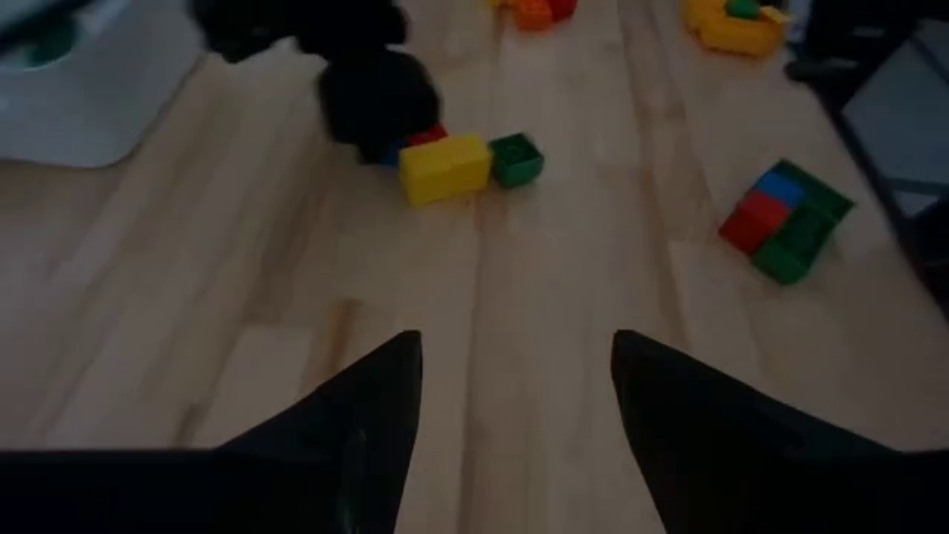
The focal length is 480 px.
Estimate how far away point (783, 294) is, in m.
0.338
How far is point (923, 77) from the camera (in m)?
2.456
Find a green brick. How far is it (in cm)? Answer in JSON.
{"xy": [822, 195], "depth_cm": 36.5}
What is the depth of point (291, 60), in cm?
43.8
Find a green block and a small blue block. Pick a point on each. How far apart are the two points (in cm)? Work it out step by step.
Green block: at (519, 157), depth ≈ 35.9 cm
Small blue block: at (776, 186), depth ≈ 35.6 cm
Gap across the image ≈ 19.3 cm
Depth gap = 35.9 - 35.6 = 0.3 cm
Total distance = √(gap across the image² + depth gap²) = √(19.3² + 0.3²) = 19.3 cm
